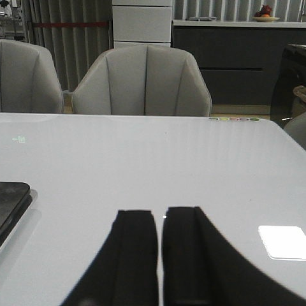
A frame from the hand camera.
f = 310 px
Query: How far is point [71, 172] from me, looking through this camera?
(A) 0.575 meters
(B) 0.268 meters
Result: A
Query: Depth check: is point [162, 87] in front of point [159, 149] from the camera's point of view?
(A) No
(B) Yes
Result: A
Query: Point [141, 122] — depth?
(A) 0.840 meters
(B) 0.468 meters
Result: A
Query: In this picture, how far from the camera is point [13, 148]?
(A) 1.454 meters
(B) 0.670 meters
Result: B
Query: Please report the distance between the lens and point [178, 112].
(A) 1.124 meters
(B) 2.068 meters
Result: A
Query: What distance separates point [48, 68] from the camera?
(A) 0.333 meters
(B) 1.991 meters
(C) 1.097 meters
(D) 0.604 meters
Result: C
